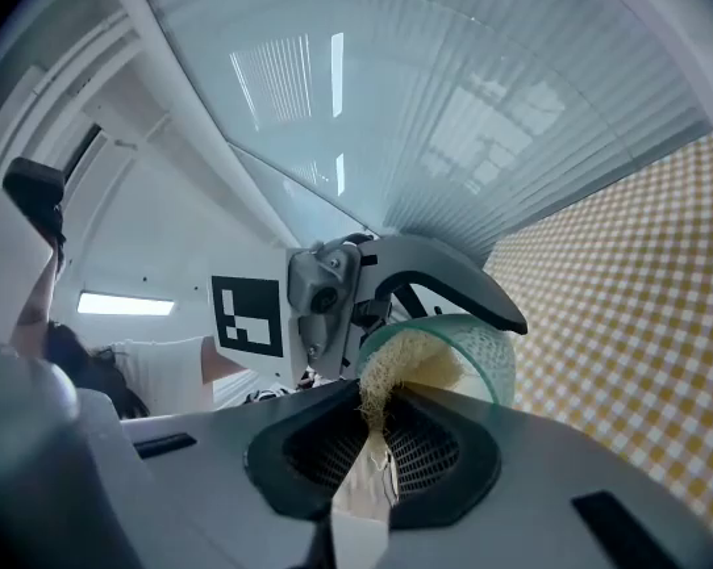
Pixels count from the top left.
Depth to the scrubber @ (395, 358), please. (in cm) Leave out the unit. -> 9.7
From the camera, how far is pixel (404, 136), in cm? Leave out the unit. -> 42.2
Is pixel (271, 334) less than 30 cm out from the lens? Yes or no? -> yes
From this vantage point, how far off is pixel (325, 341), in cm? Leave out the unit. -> 13.2
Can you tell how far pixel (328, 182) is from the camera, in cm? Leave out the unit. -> 87.0
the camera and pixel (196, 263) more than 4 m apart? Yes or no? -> no
